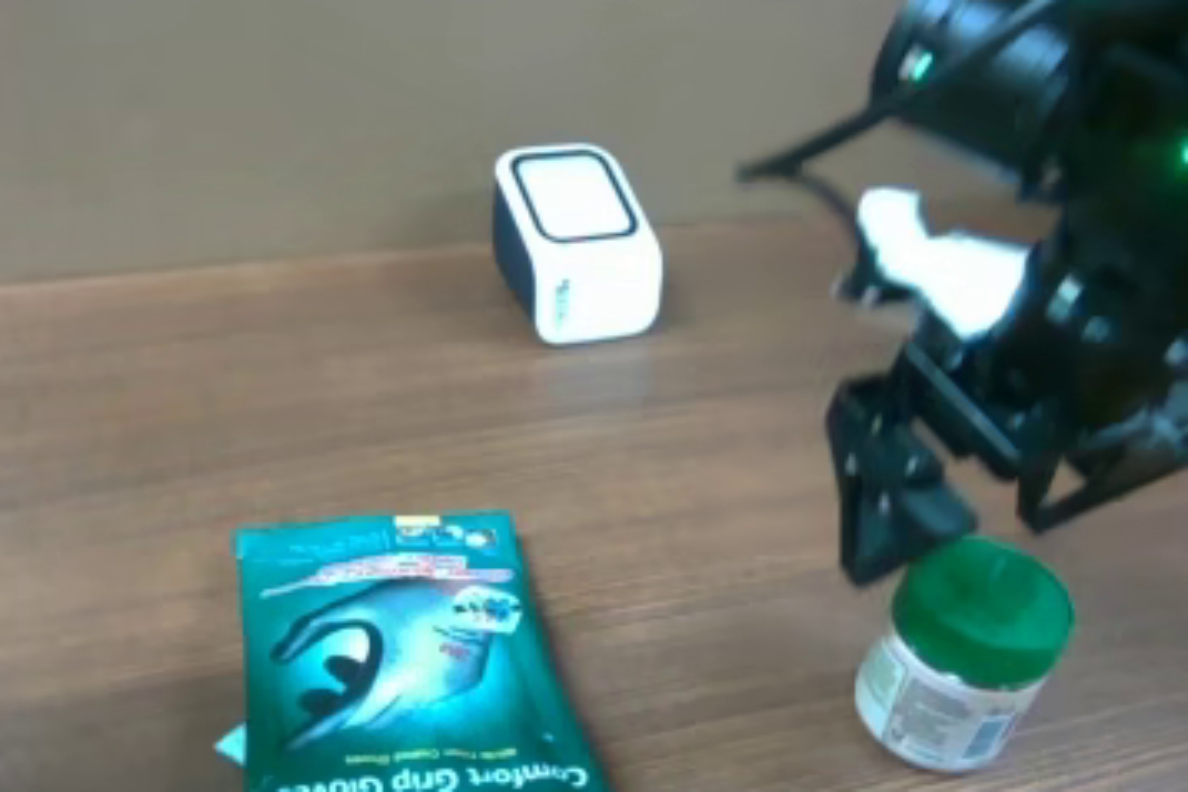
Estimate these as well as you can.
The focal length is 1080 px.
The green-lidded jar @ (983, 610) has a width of 6.1 cm.
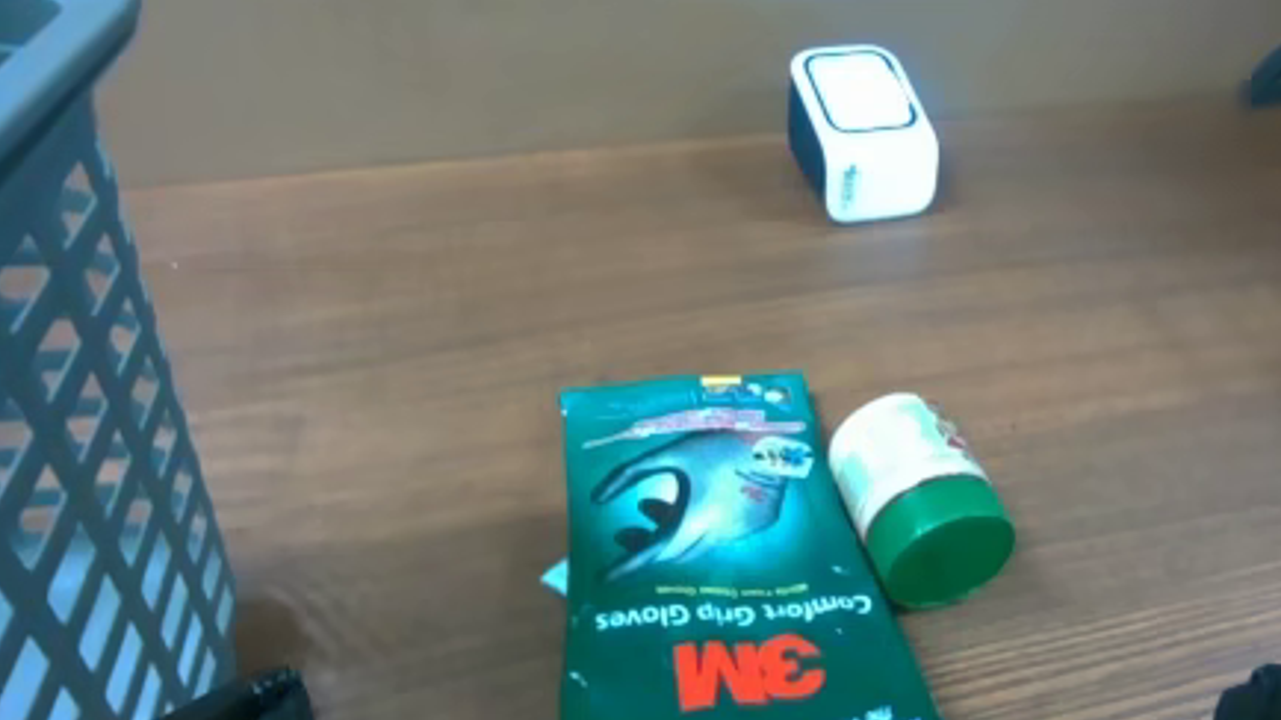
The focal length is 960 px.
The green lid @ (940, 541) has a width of 6.1 cm.
